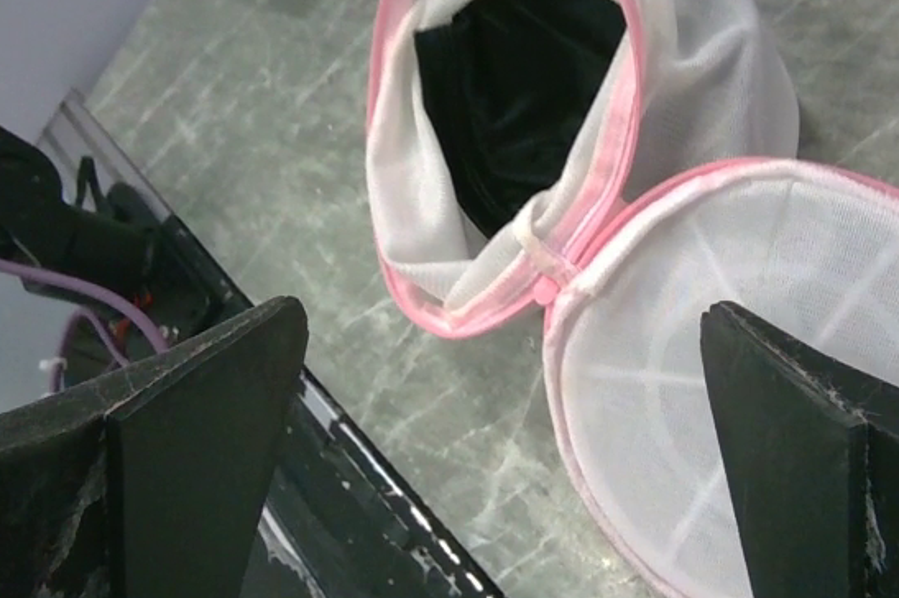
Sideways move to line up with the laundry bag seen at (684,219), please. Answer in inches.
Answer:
2.3 inches right
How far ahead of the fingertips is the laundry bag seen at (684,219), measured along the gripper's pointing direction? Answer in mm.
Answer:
75 millimetres
